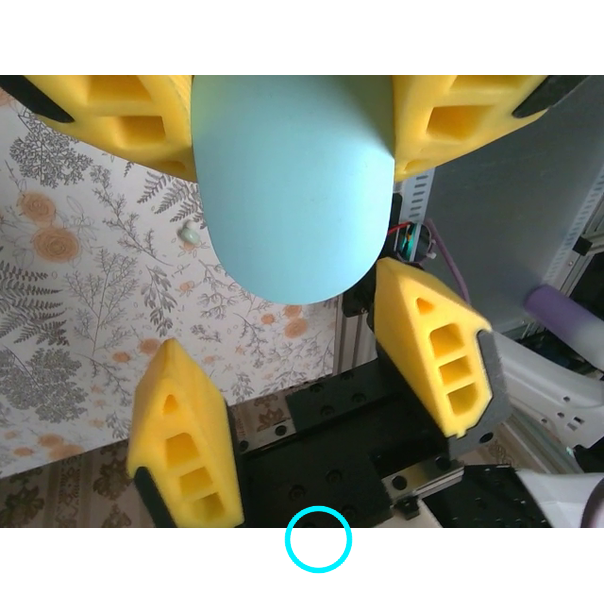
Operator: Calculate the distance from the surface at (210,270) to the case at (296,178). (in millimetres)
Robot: 397
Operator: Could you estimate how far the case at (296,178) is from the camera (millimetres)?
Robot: 71
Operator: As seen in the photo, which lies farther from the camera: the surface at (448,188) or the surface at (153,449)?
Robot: surface at (448,188)
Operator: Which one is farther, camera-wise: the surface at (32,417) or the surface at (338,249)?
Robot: surface at (32,417)
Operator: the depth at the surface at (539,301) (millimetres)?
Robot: 747
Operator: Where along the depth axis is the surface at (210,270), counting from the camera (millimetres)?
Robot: 453
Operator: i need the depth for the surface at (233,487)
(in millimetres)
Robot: 122
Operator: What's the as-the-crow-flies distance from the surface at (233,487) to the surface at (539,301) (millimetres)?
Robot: 812
